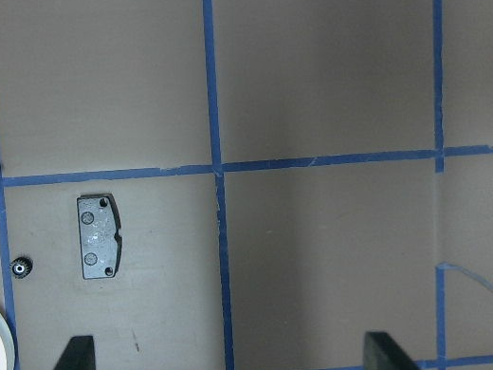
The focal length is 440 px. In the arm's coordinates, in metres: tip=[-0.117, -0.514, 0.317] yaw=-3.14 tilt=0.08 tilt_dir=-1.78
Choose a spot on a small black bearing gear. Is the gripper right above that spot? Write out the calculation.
Small black bearing gear: at (22, 266)
Where the gripper would land: (201, 225)
Error right in the picture ≈ -0.196 m
Error up in the picture ≈ -0.040 m
Picture right, in the arm's axes = (cos(yaw), sin(yaw)) = (cos(-3.14), sin(-3.14)) = (-1.000, -0.002)
Picture up, in the arm's axes = (-sin(yaw), cos(yaw)) = (0.002, -1.000)
Move = error right × picture right + error up × picture up = -0.196 × (-1.000, -0.002) + (-0.040) × (0.002, -1.000) = (0.196, 0.040) m
Goal = tip + move = (-0.117, -0.514) + (0.196, 0.040) = (0.079, -0.474) m
Length of the move = √(0.196² + 0.040²) = 0.200 m
Lined up (within 0.02 m)? 0.200 ≥ 0.02, so no
